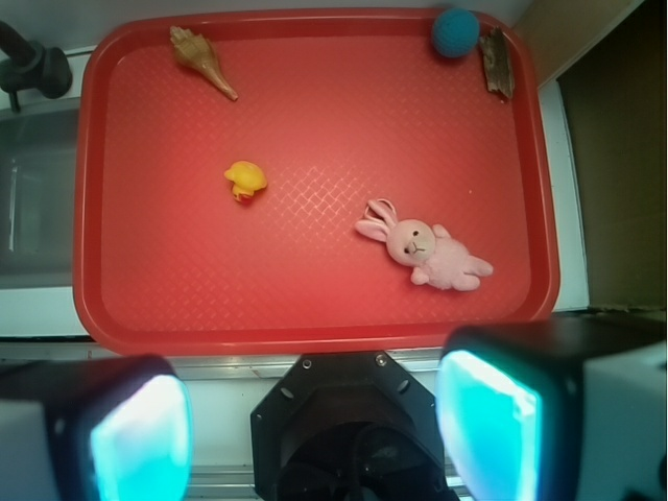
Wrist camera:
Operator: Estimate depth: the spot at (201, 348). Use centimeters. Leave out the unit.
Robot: 26.9
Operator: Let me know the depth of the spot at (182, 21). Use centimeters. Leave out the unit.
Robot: 29.6
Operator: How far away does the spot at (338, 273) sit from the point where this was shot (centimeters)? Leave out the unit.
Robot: 28.6
